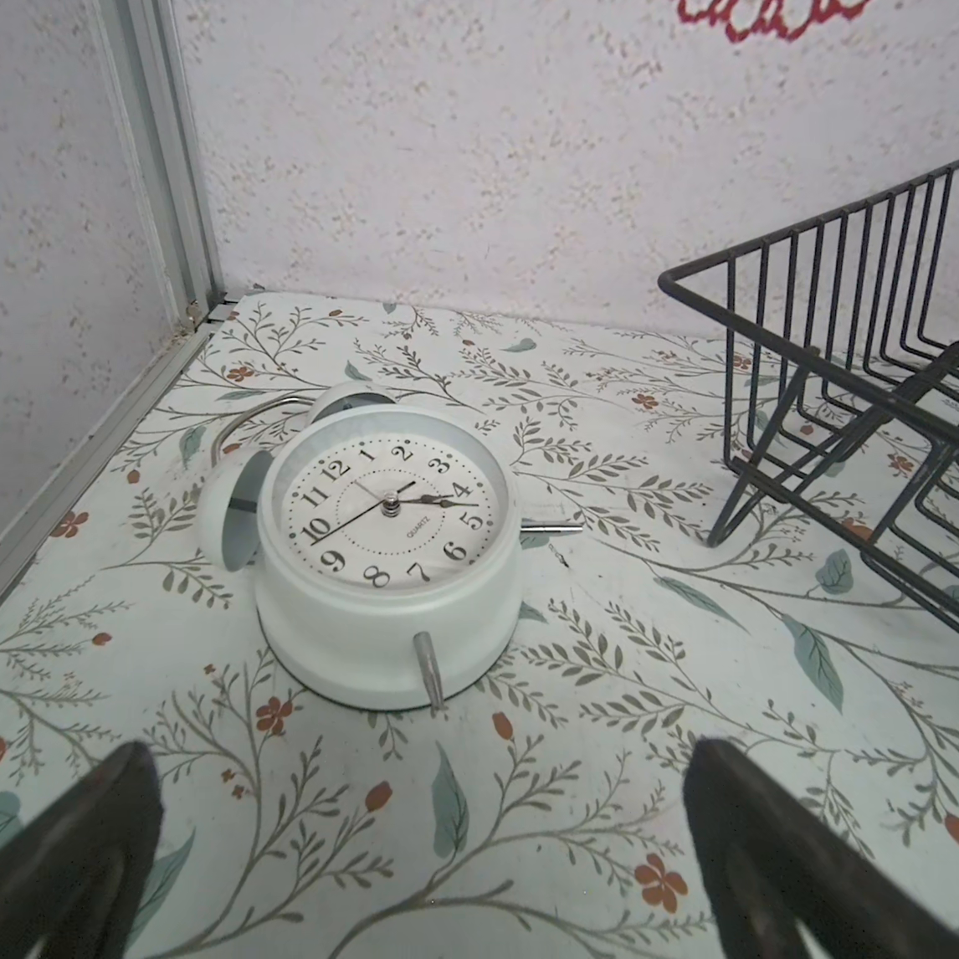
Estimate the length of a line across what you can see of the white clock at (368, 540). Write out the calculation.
Physical span ≈ 11.1 cm
Edges: (259, 617), (493, 453)
Span in the image = √((493 − 259)² + (617 − 453)²) = 286 px
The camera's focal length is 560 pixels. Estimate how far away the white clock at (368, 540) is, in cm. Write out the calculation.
Distance from the camera = focal length × physical span / span in the image = 560 × 11.1 / 286 = 21.7 cm
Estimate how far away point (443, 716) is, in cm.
21.1
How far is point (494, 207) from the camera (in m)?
0.42
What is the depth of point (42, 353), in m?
0.34
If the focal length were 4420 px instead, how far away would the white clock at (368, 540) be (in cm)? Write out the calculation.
Distance from the camera = focal length × physical span / span in the image = 4420 × 11.1 / 286 = 171.5 cm
